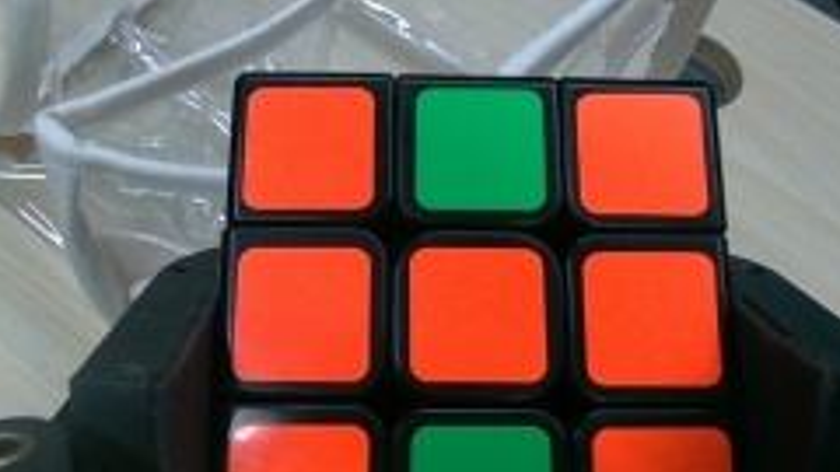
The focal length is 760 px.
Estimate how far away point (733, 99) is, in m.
0.394
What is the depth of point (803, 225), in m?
0.367
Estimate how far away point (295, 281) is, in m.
0.082
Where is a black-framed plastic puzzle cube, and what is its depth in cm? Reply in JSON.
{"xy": [477, 333], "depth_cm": 8.1}
